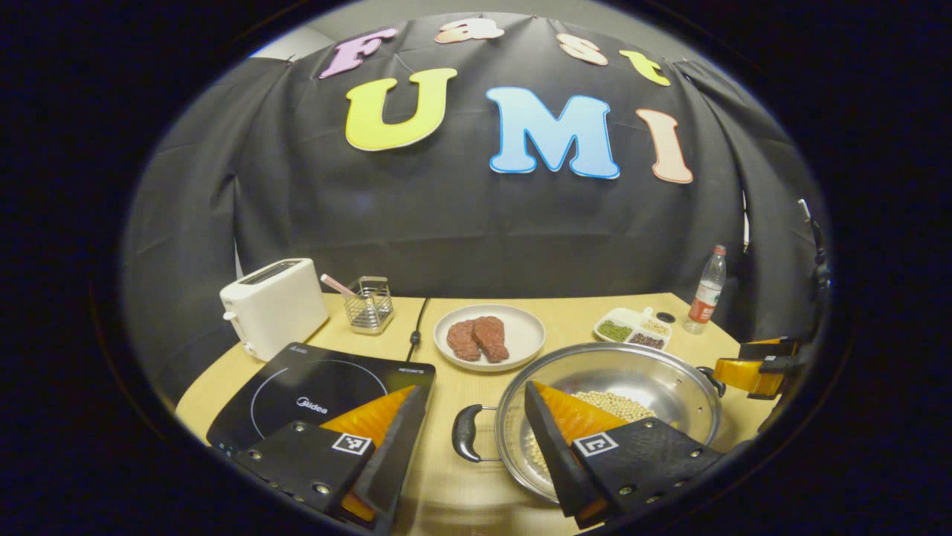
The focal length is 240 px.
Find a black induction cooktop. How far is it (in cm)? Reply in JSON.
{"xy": [315, 382], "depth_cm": 24.7}
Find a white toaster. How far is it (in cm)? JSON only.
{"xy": [276, 310], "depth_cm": 32.5}
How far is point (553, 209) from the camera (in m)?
0.60
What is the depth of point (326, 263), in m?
0.65
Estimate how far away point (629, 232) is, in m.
0.62
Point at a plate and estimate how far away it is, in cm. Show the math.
Location: (523, 326)
Edges: (434, 337), (544, 337)
Span in the image = 544 - 434 = 110 px
Real span ≈ 21.8 cm
Depth = focal length * real span / span in the image = 240 * 21.8 / 110 = 47.6 cm
